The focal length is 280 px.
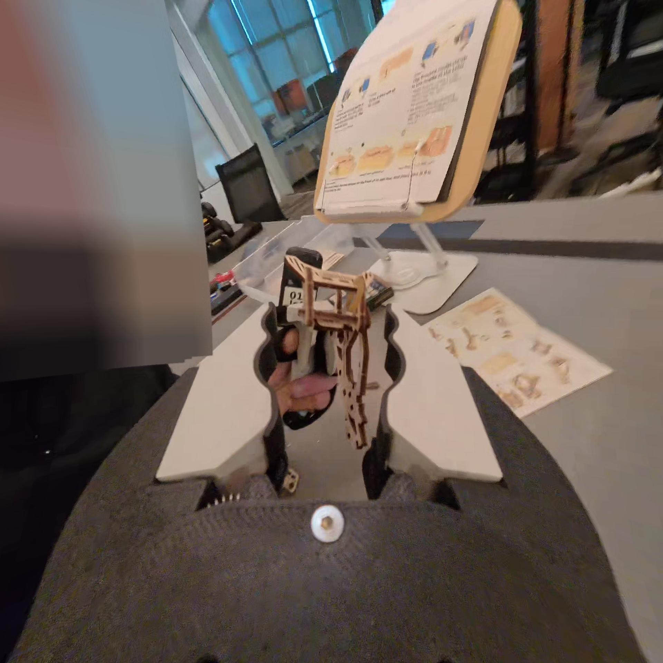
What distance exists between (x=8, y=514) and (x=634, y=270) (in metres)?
0.675

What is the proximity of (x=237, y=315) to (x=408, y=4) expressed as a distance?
0.713 metres

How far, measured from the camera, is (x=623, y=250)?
0.389 m

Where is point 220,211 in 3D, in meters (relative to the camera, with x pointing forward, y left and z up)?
(4.943, 1.973, 2.126)

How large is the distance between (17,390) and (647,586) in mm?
484

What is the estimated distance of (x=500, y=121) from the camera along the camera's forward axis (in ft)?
5.738

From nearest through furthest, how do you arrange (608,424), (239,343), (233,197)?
(239,343)
(608,424)
(233,197)

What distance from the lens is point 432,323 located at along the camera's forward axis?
0.415 meters

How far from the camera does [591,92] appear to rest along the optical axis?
2578 millimetres

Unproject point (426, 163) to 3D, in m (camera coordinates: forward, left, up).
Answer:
(0.367, -0.125, 0.222)

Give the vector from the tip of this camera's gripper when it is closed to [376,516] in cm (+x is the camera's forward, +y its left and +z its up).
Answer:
(-10.2, -0.8, -4.8)

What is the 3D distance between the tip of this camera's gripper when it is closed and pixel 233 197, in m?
2.052

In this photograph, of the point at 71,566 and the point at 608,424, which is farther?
the point at 608,424

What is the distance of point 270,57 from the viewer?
475.8 cm

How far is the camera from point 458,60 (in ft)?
1.102

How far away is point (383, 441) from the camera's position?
7.8 cm

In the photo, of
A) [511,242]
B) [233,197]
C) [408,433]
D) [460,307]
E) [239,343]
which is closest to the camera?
[408,433]

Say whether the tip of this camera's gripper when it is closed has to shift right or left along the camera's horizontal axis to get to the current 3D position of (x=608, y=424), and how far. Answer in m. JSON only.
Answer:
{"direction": "right", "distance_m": 0.256}

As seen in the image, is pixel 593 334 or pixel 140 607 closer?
pixel 140 607

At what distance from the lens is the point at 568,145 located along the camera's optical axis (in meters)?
2.037

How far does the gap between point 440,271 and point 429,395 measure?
0.491 meters

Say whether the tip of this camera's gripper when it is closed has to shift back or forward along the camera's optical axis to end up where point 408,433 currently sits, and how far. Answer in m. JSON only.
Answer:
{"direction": "back", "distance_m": 0.082}

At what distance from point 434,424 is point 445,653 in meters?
0.042

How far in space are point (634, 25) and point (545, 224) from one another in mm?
1810

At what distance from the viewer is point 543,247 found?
0.460m

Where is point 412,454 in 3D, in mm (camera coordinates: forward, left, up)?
(67, -20, -30)

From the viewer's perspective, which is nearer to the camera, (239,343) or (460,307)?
(239,343)
